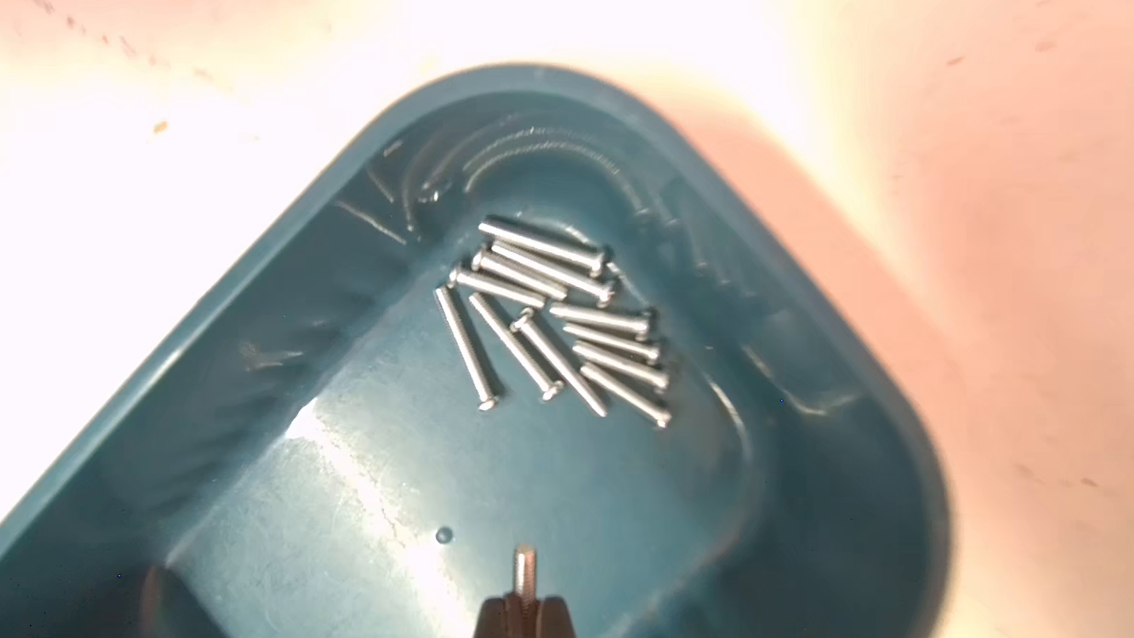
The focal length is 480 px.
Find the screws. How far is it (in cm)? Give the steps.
Location: (561, 310)
Edges: (552, 302), (650, 327)
Span in the image = √((650 − 552)² + (327 − 302)²) = 101 px
Actual span ≈ 3.4 cm
Distance from the camera = focal length × actual span ÷ span in the image = 480 × 3.4 ÷ 101 = 16.2 cm
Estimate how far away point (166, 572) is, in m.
0.17
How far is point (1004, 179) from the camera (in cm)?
15.9
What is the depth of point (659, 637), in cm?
16.9
